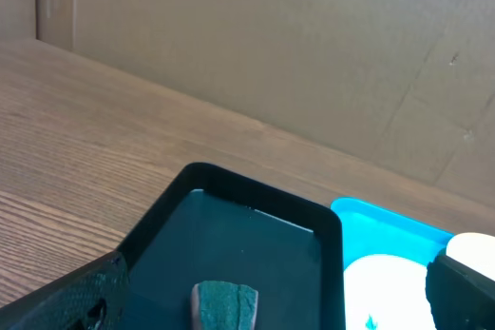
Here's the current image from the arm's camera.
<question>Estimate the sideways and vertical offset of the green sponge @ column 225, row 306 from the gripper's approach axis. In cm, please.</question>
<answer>The in-plane displacement from the gripper axis to the green sponge @ column 225, row 306 amounts to 3.9 cm left and 12.8 cm down.</answer>
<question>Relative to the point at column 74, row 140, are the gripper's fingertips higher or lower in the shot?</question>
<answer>The gripper's fingertips are lower in the shot.</answer>
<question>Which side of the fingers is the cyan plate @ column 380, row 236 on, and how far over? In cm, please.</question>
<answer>Maybe 13.9 cm right.</answer>
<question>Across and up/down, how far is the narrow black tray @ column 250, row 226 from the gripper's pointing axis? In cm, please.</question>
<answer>Move the gripper 3.1 cm left and 14.9 cm down.</answer>
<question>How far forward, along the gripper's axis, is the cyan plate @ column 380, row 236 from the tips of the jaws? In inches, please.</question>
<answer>Roughly 10.2 in.</answer>
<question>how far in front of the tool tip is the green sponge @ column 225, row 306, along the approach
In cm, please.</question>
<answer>Close to 8.8 cm.</answer>
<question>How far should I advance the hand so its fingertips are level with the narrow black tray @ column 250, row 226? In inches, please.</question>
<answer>The narrow black tray @ column 250, row 226 is 8.2 in ahead.</answer>
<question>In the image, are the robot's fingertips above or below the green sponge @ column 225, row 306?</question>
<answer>The robot's fingertips appear above the green sponge @ column 225, row 306 in the image.</answer>
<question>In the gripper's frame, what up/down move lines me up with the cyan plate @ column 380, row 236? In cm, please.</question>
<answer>In the gripper's frame, the vertical correction needed to align with the cyan plate @ column 380, row 236 is 20.6 cm down.</answer>
